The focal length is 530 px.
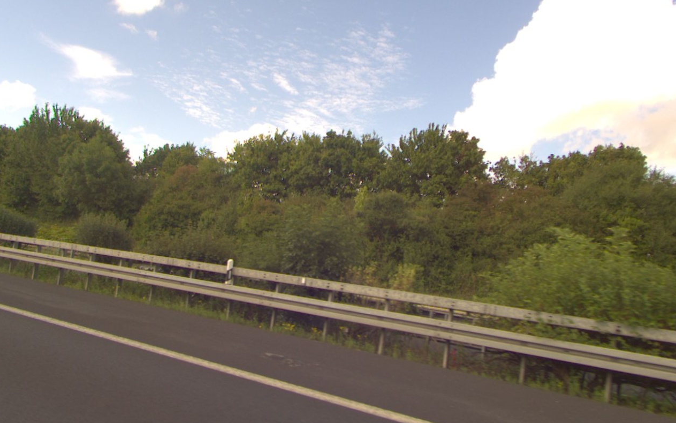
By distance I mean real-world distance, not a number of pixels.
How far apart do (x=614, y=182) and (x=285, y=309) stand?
2976cm

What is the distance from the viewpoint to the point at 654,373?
782 cm

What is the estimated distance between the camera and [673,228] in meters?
31.2

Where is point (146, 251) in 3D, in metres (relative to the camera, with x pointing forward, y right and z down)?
(14.53, -5.36, 1.07)

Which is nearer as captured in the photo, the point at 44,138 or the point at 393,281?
the point at 393,281

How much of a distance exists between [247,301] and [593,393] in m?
6.99

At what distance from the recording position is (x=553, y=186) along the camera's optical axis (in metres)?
38.4

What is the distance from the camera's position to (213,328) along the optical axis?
9832 mm

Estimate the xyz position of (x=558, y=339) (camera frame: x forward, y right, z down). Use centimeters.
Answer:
(870, 364, 203)

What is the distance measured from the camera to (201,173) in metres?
49.7

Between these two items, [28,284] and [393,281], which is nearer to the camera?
[393,281]

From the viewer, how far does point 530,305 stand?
30.7ft

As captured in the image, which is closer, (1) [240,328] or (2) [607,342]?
(2) [607,342]

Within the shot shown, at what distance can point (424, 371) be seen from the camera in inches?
324

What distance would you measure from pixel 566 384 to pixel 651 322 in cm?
185

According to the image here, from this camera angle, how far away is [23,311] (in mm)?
8969

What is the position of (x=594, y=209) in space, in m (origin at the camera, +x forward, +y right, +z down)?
(32.34, 15.35, -0.09)

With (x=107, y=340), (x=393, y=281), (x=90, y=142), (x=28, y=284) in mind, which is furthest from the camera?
(x=90, y=142)

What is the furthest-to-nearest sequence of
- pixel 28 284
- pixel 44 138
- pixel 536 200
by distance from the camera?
pixel 44 138
pixel 536 200
pixel 28 284

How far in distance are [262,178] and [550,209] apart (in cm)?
2454

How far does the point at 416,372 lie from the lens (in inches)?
315

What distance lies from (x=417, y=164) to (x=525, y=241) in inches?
409

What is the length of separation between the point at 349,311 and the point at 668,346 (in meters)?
5.46
